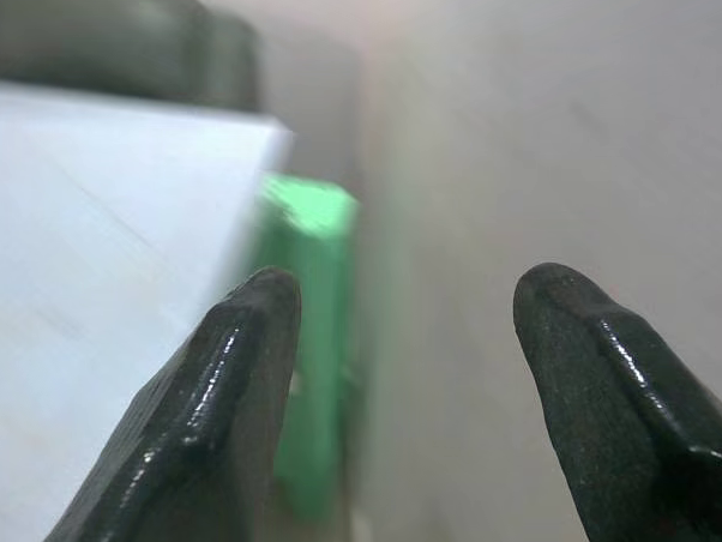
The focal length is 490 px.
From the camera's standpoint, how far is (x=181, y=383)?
0.203ft

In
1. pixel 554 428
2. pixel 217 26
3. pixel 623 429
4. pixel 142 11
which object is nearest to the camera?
pixel 623 429

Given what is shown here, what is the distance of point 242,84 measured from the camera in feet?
3.136

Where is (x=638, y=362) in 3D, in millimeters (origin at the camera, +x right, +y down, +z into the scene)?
(37, 12, 64)

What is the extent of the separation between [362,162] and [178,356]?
701mm

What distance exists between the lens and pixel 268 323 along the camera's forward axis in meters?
0.073

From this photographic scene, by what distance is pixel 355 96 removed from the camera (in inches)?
31.71

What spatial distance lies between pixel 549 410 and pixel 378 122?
2.040 ft

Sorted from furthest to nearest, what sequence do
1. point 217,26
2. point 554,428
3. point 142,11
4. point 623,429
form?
point 217,26 → point 142,11 → point 554,428 → point 623,429

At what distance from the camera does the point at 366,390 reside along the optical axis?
846 millimetres

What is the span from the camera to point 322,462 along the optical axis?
2.482 feet

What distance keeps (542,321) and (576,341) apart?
1.4 cm

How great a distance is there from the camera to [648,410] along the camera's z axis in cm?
6.0

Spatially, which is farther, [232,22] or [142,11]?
[232,22]

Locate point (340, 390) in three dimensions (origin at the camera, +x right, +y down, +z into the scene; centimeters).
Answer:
(-3.1, 18.0, 74.2)

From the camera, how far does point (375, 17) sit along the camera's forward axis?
2.241ft

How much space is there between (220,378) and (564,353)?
0.054 metres

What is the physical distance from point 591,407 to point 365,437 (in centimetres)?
81.6

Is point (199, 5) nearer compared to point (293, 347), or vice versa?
point (293, 347)

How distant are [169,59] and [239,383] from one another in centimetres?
88.0

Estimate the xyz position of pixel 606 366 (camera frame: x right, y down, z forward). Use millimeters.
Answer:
(34, 13, 67)

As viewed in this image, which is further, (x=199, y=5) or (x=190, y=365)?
(x=199, y=5)

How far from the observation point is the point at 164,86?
81.4cm
